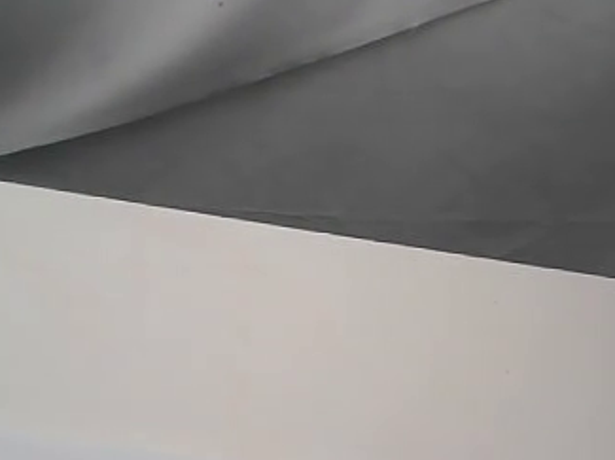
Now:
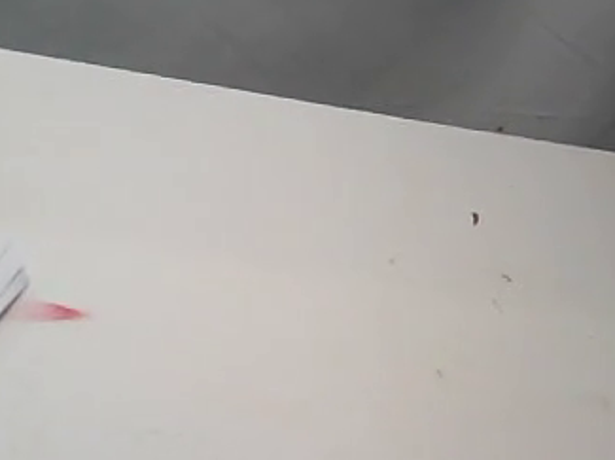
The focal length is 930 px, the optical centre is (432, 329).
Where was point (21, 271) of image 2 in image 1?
out of view
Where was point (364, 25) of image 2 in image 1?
[591, 146]
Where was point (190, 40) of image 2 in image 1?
[418, 166]
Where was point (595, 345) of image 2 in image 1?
out of view
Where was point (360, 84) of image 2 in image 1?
[585, 201]
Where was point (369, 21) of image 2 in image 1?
[597, 142]
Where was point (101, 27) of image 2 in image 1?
[336, 157]
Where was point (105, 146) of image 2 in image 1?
[342, 342]
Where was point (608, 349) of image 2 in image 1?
out of view
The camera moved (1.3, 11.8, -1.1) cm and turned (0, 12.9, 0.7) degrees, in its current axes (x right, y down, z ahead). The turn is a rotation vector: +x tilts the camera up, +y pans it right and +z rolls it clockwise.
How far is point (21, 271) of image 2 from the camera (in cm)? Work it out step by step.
In image 1: out of view, so can't triangulate
Depth ~ 43.7 cm
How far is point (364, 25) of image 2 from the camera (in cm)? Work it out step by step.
In image 1: (591, 146)
Lens distortion: small
Without the rotation = (591, 146) rotated by (0, -12.9, -0.7) degrees = (378, 148)
Shift in y = 148 - 25 = 123 px
Pixels from centre = 148 - 329 = -181 px
Depth = (focal length * move down - pixels from centre * move ahead) / shift = (930 * 11.8 - (-181) * (-1.1)) / 123 = (10974 - 199.1) / 123 = 10774.9 / 123 = 87.6 cm
